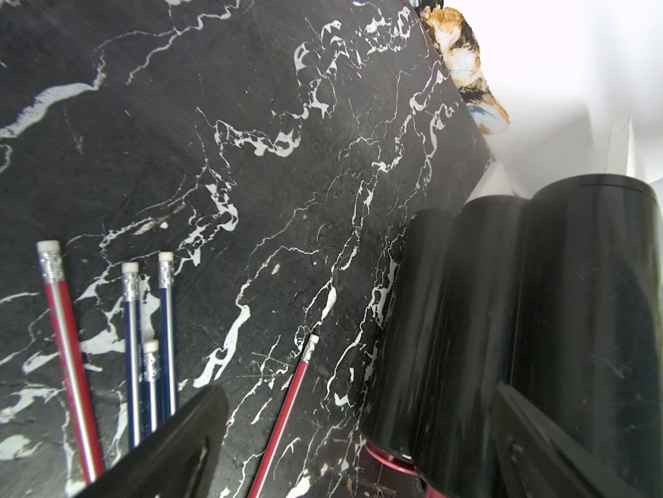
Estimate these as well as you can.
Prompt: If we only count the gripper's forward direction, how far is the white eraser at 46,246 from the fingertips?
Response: 5.5 centimetres

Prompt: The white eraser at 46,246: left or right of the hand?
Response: left

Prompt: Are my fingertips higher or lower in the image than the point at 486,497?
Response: higher

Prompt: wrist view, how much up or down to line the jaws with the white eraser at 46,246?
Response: up by 2.8 centimetres

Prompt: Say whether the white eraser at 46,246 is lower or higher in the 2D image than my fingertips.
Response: higher

